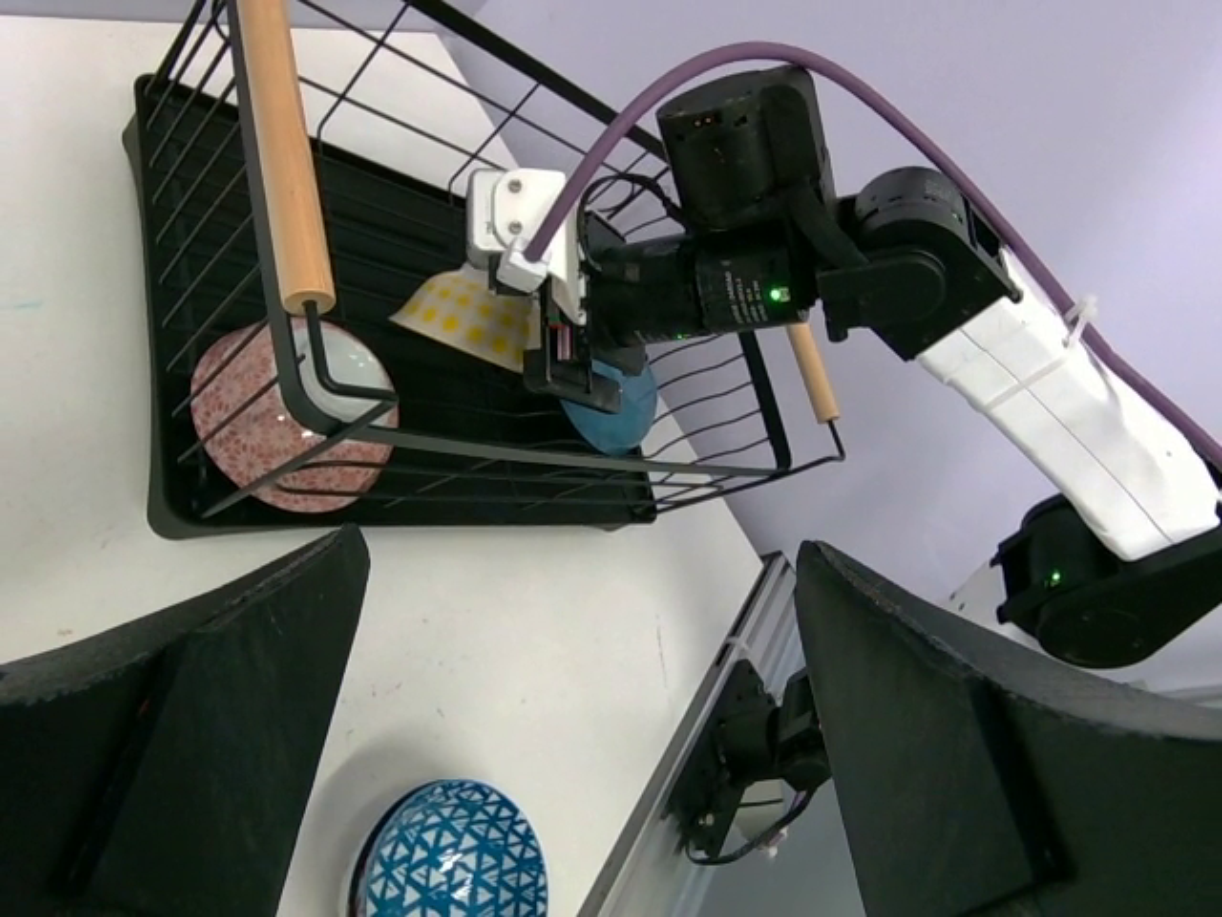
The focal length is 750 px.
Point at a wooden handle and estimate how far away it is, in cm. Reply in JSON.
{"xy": [273, 94], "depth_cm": 28.3}
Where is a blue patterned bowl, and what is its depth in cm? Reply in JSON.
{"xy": [455, 851], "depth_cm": 44.4}
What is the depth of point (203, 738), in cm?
9.1
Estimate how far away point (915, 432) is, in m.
0.797
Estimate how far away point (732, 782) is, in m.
0.676
